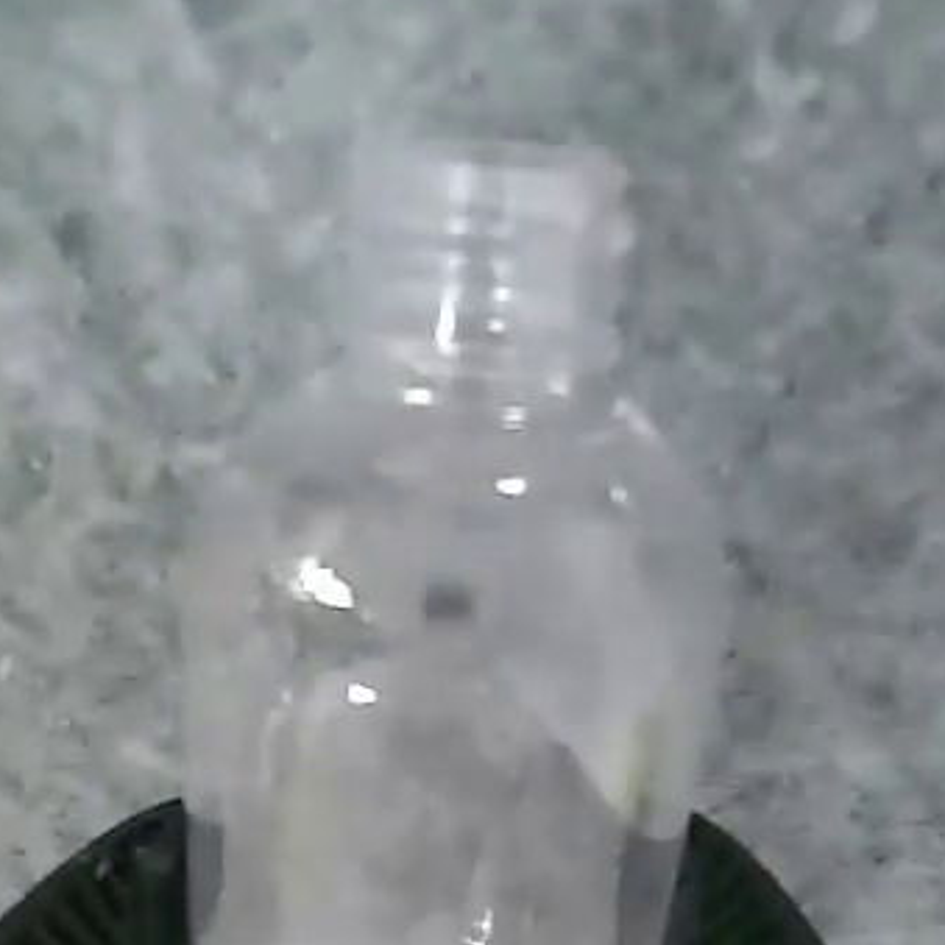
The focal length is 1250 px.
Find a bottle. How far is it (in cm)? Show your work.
Pixel: (458, 586)
Edge pixels: (188, 724), (709, 724)
Size in pixels = 709 − 188 = 521 px
True size ≈ 5.1 cm
Depth = focal length × true size ÷ size in pixels = 1250 × 5.1 ÷ 521 = 12.2 cm
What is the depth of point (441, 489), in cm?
11.2
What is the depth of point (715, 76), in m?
0.10
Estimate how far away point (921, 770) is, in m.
0.13
